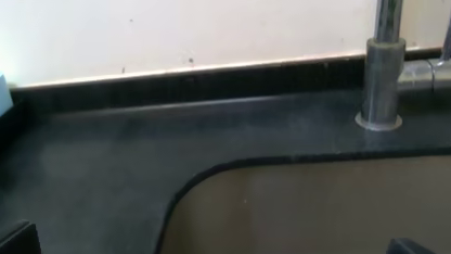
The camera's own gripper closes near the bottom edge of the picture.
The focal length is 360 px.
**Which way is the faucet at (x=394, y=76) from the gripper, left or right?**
I'd say right.

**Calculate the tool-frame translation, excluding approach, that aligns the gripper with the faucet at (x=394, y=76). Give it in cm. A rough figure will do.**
Move the gripper 19 centimetres right and 6 centimetres down.

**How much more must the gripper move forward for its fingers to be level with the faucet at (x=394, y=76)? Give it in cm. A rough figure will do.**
28 centimetres.

